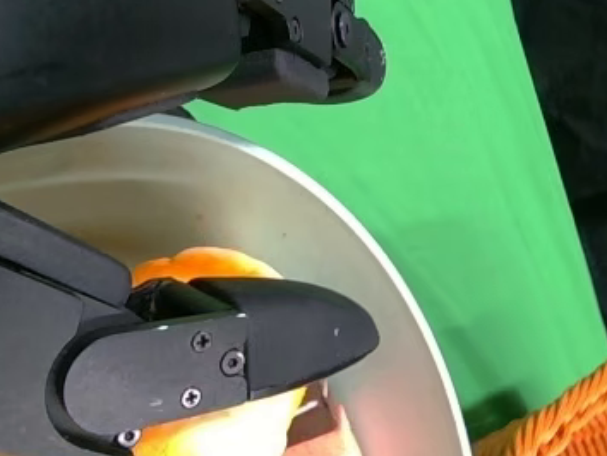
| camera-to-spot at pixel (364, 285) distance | 220 mm |
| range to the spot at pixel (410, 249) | 351 mm |
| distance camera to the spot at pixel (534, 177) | 464 mm |
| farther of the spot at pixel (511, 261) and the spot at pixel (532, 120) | The spot at pixel (532, 120) |
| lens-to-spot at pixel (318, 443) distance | 232 mm |
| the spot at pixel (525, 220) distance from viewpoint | 442 mm |
